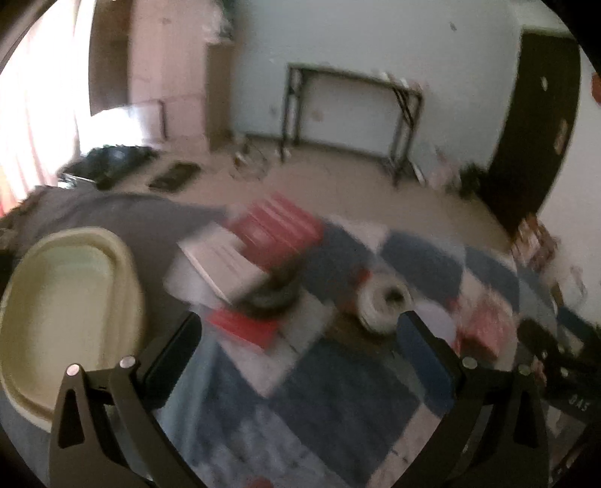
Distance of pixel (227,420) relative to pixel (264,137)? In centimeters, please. 214 cm
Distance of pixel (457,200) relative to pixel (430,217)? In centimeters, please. 60 cm
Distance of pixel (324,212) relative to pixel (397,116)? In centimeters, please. 123 cm
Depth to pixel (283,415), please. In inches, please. 6 in
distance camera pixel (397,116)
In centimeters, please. 165 cm
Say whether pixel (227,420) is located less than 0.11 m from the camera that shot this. no
